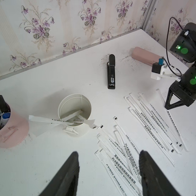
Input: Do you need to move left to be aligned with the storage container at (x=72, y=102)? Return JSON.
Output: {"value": true}
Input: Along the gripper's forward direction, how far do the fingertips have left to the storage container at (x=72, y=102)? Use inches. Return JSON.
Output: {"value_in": 10.5}
